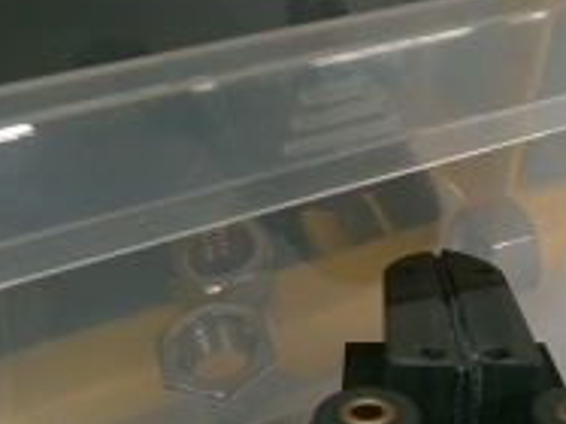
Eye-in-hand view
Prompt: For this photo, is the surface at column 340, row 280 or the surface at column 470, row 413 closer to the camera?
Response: Looks like the surface at column 470, row 413.

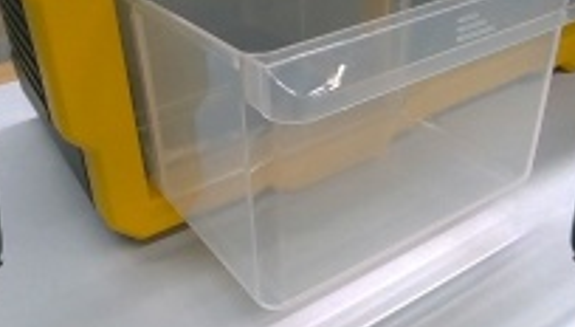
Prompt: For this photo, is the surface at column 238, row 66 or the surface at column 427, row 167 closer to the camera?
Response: Looks like the surface at column 238, row 66.

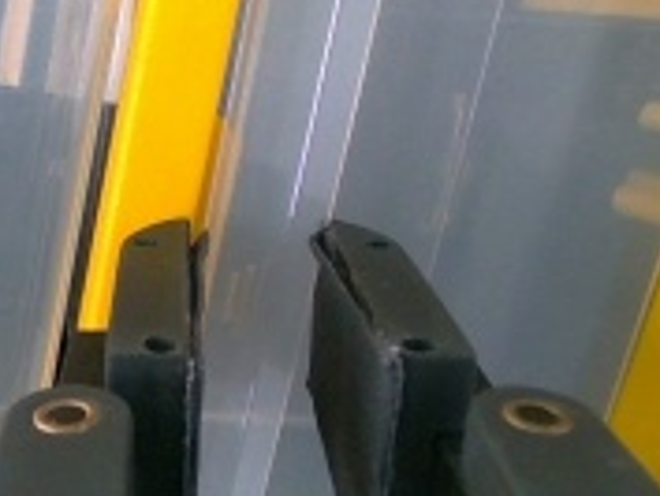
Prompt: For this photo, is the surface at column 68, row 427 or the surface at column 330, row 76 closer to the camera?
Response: Looks like the surface at column 68, row 427.

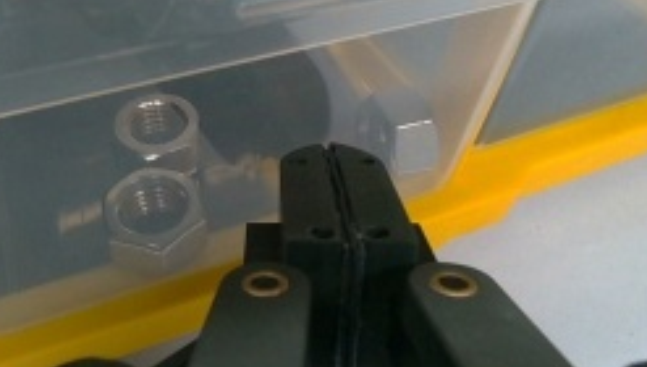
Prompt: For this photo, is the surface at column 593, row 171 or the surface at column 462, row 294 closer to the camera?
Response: Looks like the surface at column 462, row 294.

